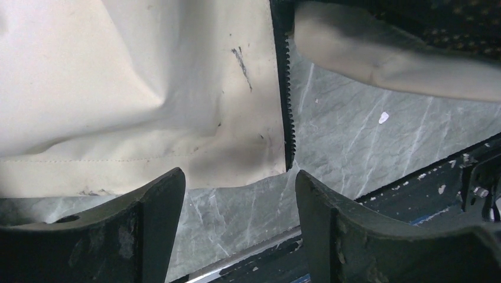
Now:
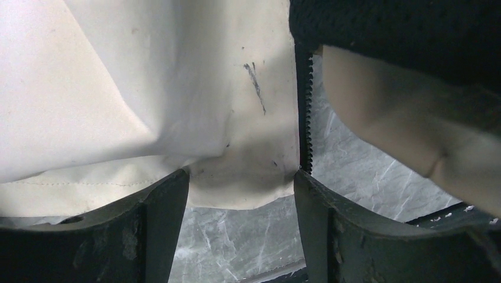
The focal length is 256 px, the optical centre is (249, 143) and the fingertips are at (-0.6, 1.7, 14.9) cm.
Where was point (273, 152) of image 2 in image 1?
[260, 126]
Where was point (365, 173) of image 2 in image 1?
[334, 146]
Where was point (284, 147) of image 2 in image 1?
[269, 121]
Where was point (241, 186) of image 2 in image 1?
[233, 162]
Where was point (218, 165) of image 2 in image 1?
[211, 143]
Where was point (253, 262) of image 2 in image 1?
[242, 236]
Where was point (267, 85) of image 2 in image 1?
[252, 65]
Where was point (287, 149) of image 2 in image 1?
[272, 123]
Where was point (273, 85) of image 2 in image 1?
[257, 65]
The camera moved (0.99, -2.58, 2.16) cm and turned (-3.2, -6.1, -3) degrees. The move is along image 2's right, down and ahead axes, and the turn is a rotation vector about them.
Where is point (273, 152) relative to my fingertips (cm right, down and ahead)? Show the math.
In image 1: (260, 126)
Lens distortion: small
Corrected for the turn = (260, 126) rotated by (3.2, 6.1, 3) degrees = (289, 113)
Disparity in y = 113 - 152 = -39 px
Pixels from centre = 113 - 143 = -30 px
Depth = (focal length · move down - pixels from centre · move ahead) / disparity = (256 · (-2.58) - (-30) · 2.16) / (-39) = (-660.48 - (-64.8)) / (-39) = -595.68 / (-39) = 15.3 cm
Right of the camera = (x - centre x) · depth / focal length = (273 - 249) · 15.3 / 256 = 1.4 cm
Down from the camera = (y - centre y) · depth / focal length = (152 - 143) · 15.3 / 256 = 0.5 cm
From the fingertips = (right, down, depth) - fingertips = (1.4, 0.5, 15.3) - (-0.6, 1.7, 14.9) = (2.0, -1.2, 0.4) cm
If I closed now, would that point be between the fingertips? maybe
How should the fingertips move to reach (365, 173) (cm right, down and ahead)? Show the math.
In image 1: (334, 146)
Lens distortion: small
Corrected for the turn = (334, 146) rotated by (3.2, 6.1, 3) degrees = (366, 137)
Disparity in y = 137 - 173 = -36 px
Pixels from centre = 137 - 143 = -6 px
Depth = (focal length · move down - pixels from centre · move ahead) / disparity = (256 · (-2.58) - (-6) · 2.16) / (-36) = (-660.48 - (-12.96)) / (-36) = -647.52 / (-36) = 18.0 cm
Right of the camera = (x - centre x) · depth / focal length = (365 - 249) · 18.0 / 256 = 8.2 cm
Down from the camera = (y - centre y) · depth / focal length = (173 - 143) · 18.0 / 256 = 2.1 cm
From the fingertips = (right, down, depth) - fingertips = (8.2, 2.1, 18.0) - (-0.6, 1.7, 14.9) = (8.8, 0.4, 3.1) cm
If I closed now, would that point be between the fingertips? no
